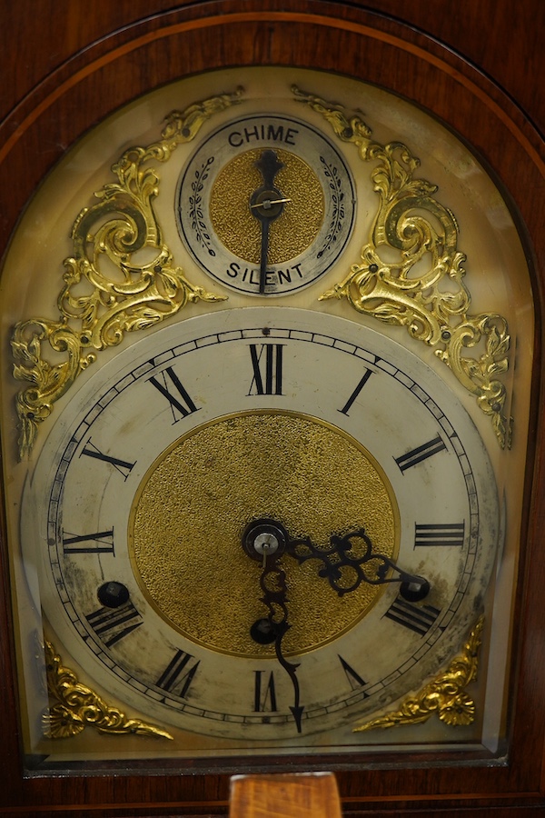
How far from the gilt spandrel ornament located at column 96, row 288 is the clock dial located at column 237, row 471? In meters, please. No need to be exact.
Answer: 0.08
How much distance separates the camera from the gilt foliate scroll mount located at column 417, row 254? In meters, please. No need to be exact.
Answer: 0.45
Depth reading at the ornate pierced hour hand located at column 356, row 565? In meters, please. No need to be exact.
Answer: 0.47
What distance is there between the gilt foliate scroll mount located at column 417, row 254 and the ornate pierced hour hand located at column 356, row 565? In meters, please. No need to be exact.
Answer: 0.11
How far is the ornate pierced minute hand located at column 273, row 597 from me, looking through this camera? In meters, please. No need to be exact.
Answer: 0.47
Range to the clock dial located at column 237, row 471? In meters, please. No need to be exact.
Answer: 0.46
What's the range from the camera to the gilt spandrel ornament located at column 96, row 288? In meters, please. No need to be exact.
Answer: 0.45
